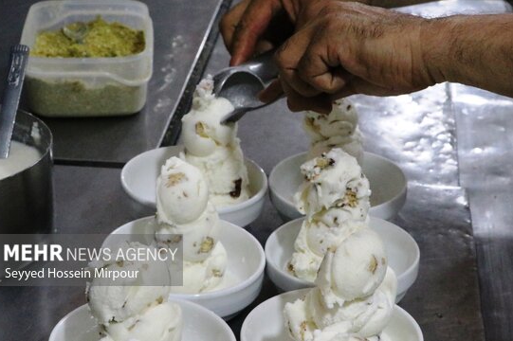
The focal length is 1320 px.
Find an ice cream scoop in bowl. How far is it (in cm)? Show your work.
Location: (234, 275)
Edges: (117, 229), (261, 284)
Size in pixels = sqrt((261 - 117)**2 + (284 - 229)**2) = 154 px
True size ~ 11.6 cm
Depth = focal length * true size / size in pixels = 1320 * 11.6 / 154 = 99.4 cm
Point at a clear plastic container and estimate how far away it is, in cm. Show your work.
Location: (87, 72)
Edges: (26, 80), (153, 44)
Size in pixels = sqrt((153 - 26)**2 + (80 - 44)**2) = 132 px
True size ~ 12.5 cm
Depth = focal length * true size / size in pixels = 1320 * 12.5 / 132 = 125.0 cm
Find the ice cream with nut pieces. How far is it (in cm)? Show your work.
Location: (190, 224)
Edges: (172, 157), (208, 290)
Size in pixels = sqrt((208 - 172)**2 + (290 - 157)**2) = 138 px
True size ~ 10.0 cm
Depth = focal length * true size / size in pixels = 1320 * 10.0 / 138 = 95.7 cm
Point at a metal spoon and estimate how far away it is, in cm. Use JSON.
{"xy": [10, 100], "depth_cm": 107.1}
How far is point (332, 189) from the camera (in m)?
0.954
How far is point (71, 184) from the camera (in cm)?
114.6
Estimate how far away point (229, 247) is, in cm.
101.9
